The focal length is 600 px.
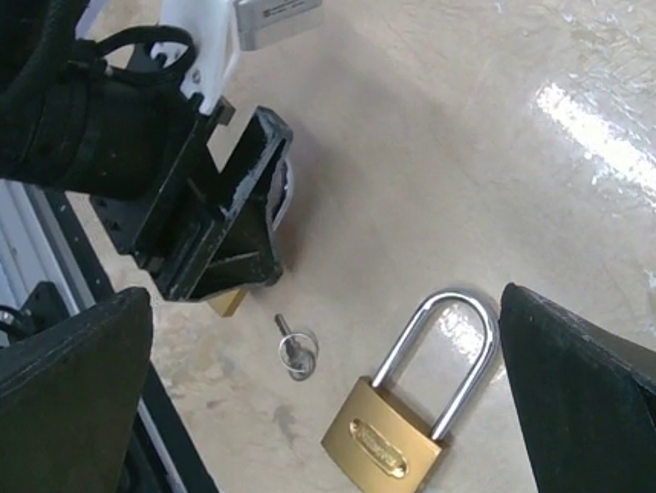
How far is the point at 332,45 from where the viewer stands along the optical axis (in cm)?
37.5

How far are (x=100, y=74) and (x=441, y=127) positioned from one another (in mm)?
174

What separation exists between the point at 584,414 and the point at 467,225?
0.704 feet

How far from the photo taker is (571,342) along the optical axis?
0.105 meters

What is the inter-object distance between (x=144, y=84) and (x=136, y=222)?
6.2 cm

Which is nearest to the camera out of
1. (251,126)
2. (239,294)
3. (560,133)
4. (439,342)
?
(251,126)

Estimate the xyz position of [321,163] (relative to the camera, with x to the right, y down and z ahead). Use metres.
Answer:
(-0.004, -0.051, 0.367)

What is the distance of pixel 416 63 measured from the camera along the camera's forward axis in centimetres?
33.8

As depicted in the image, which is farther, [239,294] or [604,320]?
[239,294]

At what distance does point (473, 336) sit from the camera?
0.300m

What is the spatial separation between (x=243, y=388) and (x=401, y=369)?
0.112 meters

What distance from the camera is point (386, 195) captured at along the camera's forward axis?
339 millimetres

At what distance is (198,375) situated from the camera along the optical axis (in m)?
0.404

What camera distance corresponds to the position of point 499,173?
302mm

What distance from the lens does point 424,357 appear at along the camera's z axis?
1.027 ft

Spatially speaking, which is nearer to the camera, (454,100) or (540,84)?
(540,84)

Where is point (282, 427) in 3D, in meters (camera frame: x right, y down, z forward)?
(-0.027, 0.107, 0.359)

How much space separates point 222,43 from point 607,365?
7.45 inches

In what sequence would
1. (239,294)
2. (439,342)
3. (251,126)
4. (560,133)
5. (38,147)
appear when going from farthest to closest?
1. (239,294)
2. (439,342)
3. (560,133)
4. (251,126)
5. (38,147)

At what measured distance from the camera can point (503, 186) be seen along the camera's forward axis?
0.985 feet

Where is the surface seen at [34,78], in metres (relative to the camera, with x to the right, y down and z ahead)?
(-0.100, -0.057, 0.201)

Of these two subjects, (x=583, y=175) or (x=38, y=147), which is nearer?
(x=38, y=147)

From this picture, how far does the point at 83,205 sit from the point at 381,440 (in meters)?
0.337
